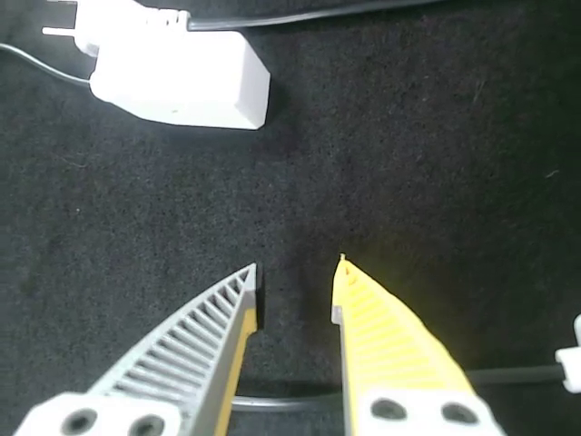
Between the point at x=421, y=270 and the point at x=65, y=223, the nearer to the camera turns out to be the point at x=421, y=270.
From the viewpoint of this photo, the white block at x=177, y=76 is 0.157 metres away.
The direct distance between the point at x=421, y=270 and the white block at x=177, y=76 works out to 0.121 metres.
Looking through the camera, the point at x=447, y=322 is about 0.159 metres away.
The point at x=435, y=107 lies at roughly 0.167 metres from the camera.
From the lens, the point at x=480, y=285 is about 0.156 metres away.
